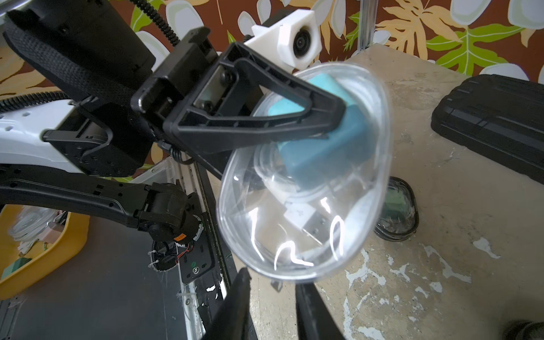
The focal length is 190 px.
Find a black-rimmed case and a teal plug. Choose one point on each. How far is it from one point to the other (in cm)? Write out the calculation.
Black-rimmed case: pixel (395, 214), depth: about 32.7 cm
Teal plug: pixel (332, 150), depth: about 8.2 cm
Gap in the image plane: about 20.4 cm
Depth gap = 32.7 - 8.2 = 24.5 cm
Total distance = sqrt(gap in the image plane^2 + depth gap^2) = sqrt(20.4^2 + 24.5^2) = 31.9 cm
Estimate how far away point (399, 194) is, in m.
0.34
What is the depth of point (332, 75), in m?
0.10
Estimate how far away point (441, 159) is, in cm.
38.5
